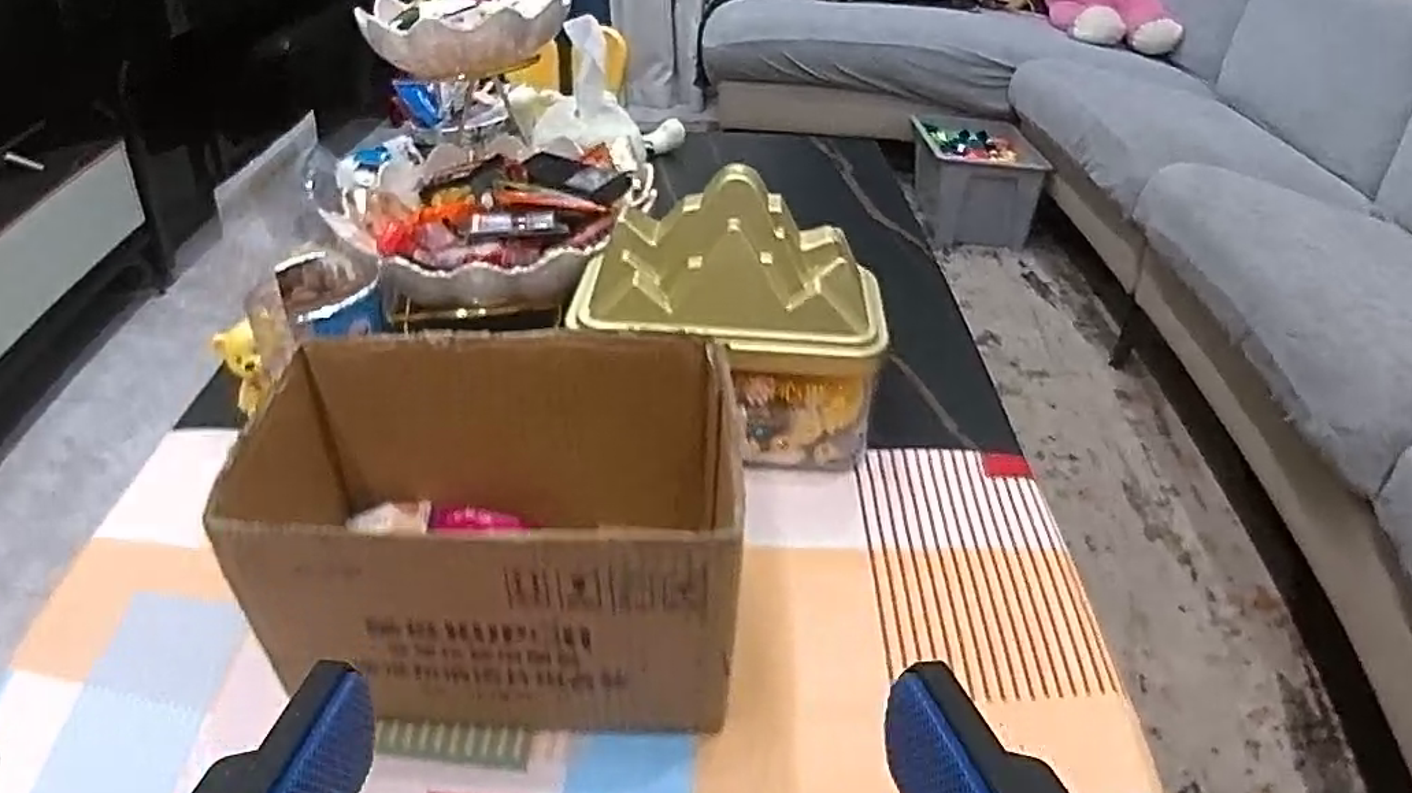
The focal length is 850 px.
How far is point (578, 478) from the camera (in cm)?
49.5
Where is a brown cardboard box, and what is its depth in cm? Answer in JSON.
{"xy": [599, 618], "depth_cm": 35.2}
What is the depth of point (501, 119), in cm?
101.8
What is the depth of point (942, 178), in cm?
165.5
